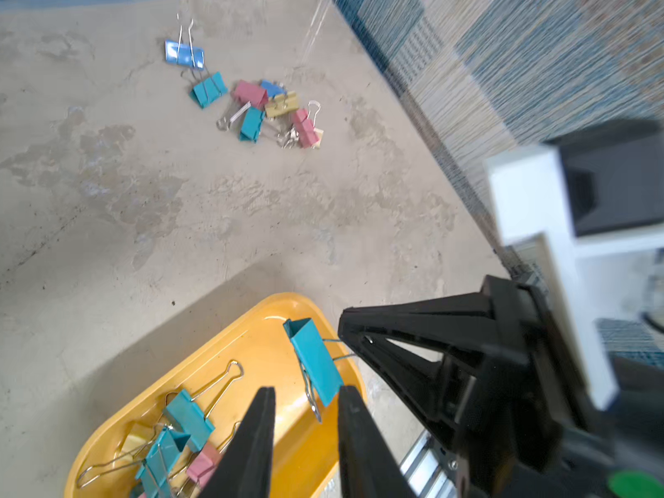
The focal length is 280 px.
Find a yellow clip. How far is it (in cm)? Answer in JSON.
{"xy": [282, 104], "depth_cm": 41.5}
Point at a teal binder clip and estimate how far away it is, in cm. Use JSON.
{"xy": [254, 116], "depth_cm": 40.9}
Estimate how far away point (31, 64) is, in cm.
32.7
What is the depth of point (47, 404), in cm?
25.1
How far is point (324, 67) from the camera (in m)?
0.52
